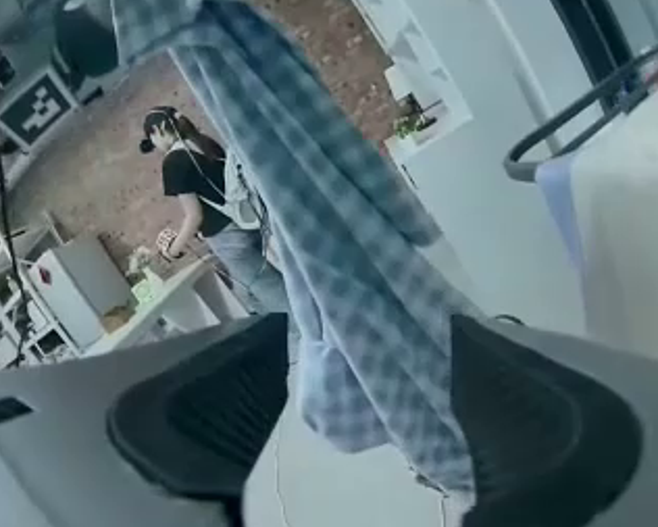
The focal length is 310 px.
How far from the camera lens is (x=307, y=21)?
5.948 feet

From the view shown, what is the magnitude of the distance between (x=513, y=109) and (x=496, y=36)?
1.011ft

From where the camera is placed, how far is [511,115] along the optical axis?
1.036 meters

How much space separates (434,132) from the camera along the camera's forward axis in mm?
1266

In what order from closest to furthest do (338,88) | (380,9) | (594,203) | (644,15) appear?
(594,203)
(644,15)
(380,9)
(338,88)

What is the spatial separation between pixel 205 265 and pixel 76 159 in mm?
1645

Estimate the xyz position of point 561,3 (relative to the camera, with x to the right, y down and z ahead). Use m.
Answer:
(0.921, -0.972, 0.756)

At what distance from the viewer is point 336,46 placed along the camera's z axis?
187.7cm

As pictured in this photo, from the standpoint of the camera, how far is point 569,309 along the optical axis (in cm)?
105.9

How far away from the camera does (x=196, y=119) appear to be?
7.315 feet

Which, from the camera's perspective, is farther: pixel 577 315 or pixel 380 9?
pixel 380 9

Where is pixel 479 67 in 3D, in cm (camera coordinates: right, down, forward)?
(58.3, -73.1, 96.6)

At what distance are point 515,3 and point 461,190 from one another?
814 mm

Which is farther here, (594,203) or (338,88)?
(338,88)

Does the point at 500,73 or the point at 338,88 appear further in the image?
the point at 338,88

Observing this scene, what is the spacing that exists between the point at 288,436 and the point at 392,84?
1.801 metres

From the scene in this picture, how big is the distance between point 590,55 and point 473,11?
550mm

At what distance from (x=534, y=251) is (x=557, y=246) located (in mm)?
123

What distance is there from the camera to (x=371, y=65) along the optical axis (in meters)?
1.912

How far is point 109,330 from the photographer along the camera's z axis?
1.944 m

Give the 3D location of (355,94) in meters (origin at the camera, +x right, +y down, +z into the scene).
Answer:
(0.169, -1.188, 2.021)

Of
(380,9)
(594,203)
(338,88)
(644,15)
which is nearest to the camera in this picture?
(594,203)

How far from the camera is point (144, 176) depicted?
249.2 centimetres
